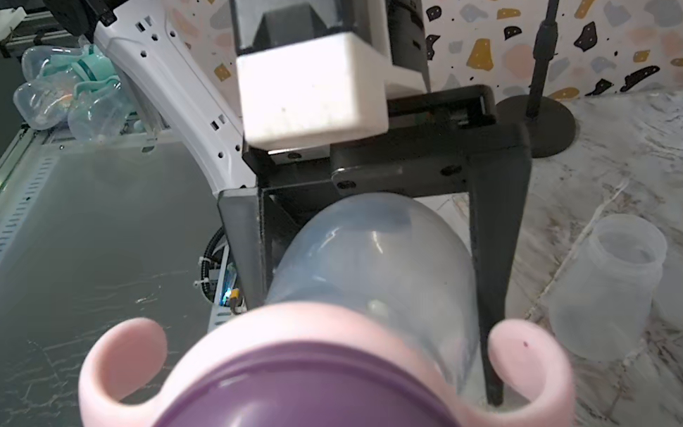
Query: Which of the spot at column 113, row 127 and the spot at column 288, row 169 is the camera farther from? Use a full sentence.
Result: Of the spot at column 113, row 127 and the spot at column 288, row 169, the camera is farther from the spot at column 113, row 127.
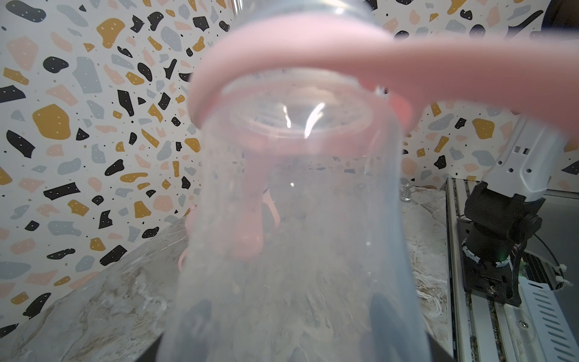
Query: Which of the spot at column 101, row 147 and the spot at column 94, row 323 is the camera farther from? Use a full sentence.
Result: Of the spot at column 101, row 147 and the spot at column 94, row 323, the camera is farther from the spot at column 101, row 147.
